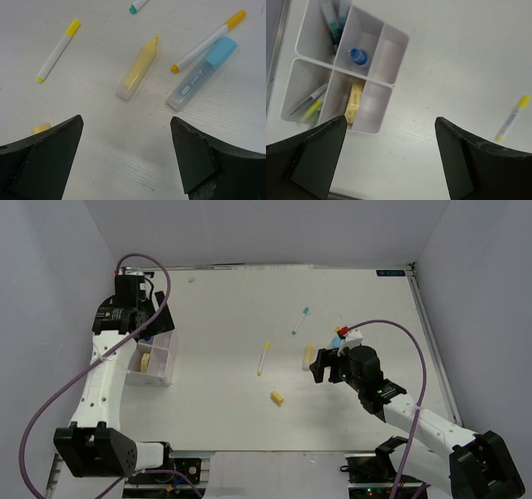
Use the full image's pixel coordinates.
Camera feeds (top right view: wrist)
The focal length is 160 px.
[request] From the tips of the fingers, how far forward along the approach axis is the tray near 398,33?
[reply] About 18.8 centimeters
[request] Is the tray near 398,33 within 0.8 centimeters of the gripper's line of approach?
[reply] No
